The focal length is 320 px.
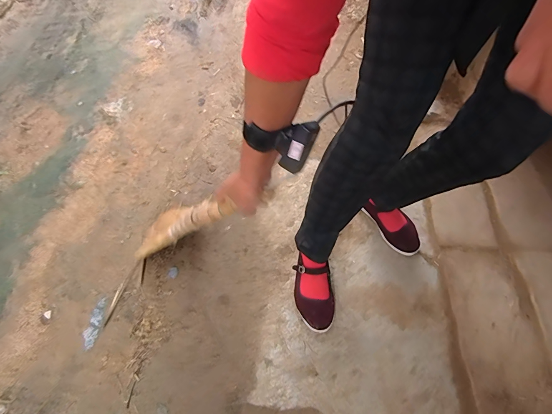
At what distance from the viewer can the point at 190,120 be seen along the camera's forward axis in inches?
44.69

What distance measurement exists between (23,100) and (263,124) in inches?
50.21

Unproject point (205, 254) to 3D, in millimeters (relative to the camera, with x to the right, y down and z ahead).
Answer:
(-194, 132, 873)

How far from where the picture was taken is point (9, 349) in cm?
76.7

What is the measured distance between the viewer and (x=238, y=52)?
4.304ft

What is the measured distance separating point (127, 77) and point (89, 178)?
0.490m

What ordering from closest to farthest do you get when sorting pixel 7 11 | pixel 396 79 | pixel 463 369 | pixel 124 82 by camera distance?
pixel 396 79
pixel 463 369
pixel 124 82
pixel 7 11

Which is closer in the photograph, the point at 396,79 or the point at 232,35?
the point at 396,79

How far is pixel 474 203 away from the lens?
3.059ft

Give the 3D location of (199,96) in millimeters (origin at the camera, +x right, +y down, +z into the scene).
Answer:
(-290, -418, 1197)

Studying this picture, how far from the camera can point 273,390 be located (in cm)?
70.5

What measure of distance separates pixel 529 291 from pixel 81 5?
2.119 metres

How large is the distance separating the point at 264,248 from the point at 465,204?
601 mm

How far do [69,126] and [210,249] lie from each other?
2.368ft

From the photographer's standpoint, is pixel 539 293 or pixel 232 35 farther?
pixel 232 35

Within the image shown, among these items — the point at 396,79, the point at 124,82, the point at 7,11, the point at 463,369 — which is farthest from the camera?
the point at 7,11

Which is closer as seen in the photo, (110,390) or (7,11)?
(110,390)

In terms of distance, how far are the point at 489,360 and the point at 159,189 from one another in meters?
0.966

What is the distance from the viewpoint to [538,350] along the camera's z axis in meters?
0.730

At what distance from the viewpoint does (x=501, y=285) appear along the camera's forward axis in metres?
0.796

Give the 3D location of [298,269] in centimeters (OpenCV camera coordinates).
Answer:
(5.6, 15.4, 78.5)

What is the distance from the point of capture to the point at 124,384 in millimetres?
714

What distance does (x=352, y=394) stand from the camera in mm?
702
